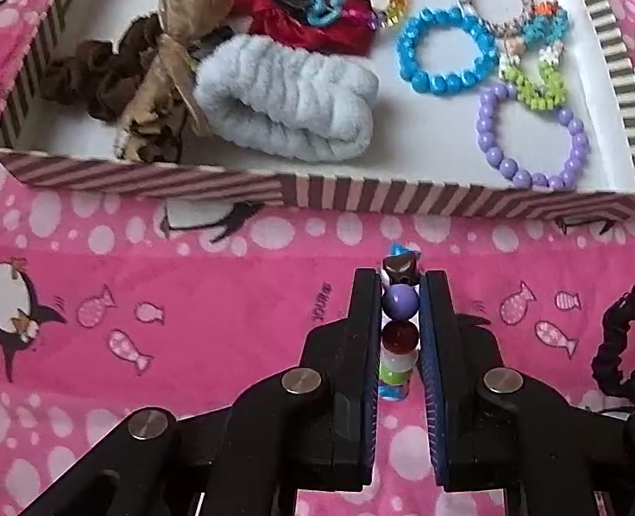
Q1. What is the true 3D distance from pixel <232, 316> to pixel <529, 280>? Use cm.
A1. 13.8cm

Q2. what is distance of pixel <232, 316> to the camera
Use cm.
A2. 21.4cm

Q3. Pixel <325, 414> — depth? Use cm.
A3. 8.1cm

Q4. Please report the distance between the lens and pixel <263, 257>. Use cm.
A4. 22.3cm

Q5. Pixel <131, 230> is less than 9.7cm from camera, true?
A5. no

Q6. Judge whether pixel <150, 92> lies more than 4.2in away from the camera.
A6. yes

